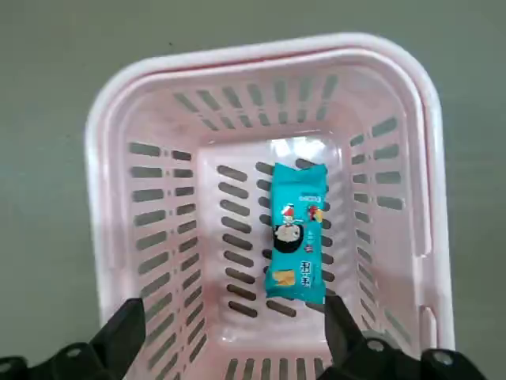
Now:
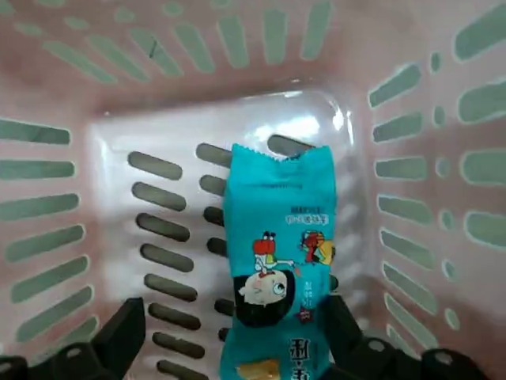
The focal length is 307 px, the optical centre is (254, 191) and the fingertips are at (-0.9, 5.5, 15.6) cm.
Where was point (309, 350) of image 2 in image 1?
[310, 268]
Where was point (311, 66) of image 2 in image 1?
[320, 124]
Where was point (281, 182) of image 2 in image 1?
[297, 181]
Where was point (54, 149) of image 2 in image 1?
[183, 162]
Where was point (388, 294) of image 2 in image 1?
[358, 244]
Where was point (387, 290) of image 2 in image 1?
[357, 243]
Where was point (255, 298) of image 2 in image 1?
[283, 237]
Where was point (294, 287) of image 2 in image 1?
[303, 233]
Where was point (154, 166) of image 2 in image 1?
[232, 174]
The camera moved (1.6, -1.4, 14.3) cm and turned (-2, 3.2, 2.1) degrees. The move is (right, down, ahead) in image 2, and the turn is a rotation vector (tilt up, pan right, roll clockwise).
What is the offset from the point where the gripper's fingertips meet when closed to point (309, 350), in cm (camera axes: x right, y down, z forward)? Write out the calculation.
In image 1: (310, 268)
Lens distortion: small
Corrected for the turn = (310, 268) rotated by (2, -3.2, -2.1) degrees = (295, 254)
Shift in y = 254 - 350 = -96 px
Pixels from centre = 254 - 191 = 63 px
Depth = (focal length * move down - pixels from centre * move ahead) / shift = (307 * (-1.4) - 63 * 14.3) / (-96) = (-429.8 - 900.9) / (-96) = -1330.7 / (-96) = 13.9 cm
Right of the camera = (x - centre x) * depth / focal length = (309 - 254) * 13.9 / 307 = 2.5 cm
Down from the camera = (y - centre y) * depth / focal length = (350 - 191) * 13.9 / 307 = 7.2 cm
From the fingertips = (right, down, depth) - fingertips = (2.5, 7.2, 13.9) - (-0.9, 5.5, 15.6) = (3.4, 1.7, -1.7) cm
Would closing now pinch that exact spot? maybe
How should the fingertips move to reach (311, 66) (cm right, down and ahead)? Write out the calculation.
In image 1: (320, 124)
Lens distortion: small
Corrected for the turn = (320, 124) rotated by (2, -3.2, -2.1) degrees = (300, 111)
Shift in y = 111 - 66 = 45 px
Pixels from centre = 111 - 191 = -80 px
Depth = (focal length * move down - pixels from centre * move ahead) / shift = (307 * (-1.4) - (-80) * 14.3) / 45 = (-429.8 - (-1144)) / 45 = 714.2 / 45 = 15.9 cm
Right of the camera = (x - centre x) * depth / focal length = (311 - 254) * 15.9 / 307 = 3.0 cm
Down from the camera = (y - centre y) * depth / focal length = (66 - 191) * 15.9 / 307 = -6.5 cm
From the fingertips = (right, down, depth) - fingertips = (3.0, -6.5, 15.9) - (-0.9, 5.5, 15.6) = (3.9, -12.0, 0.3) cm
Would closing now pinch that exact spot? no
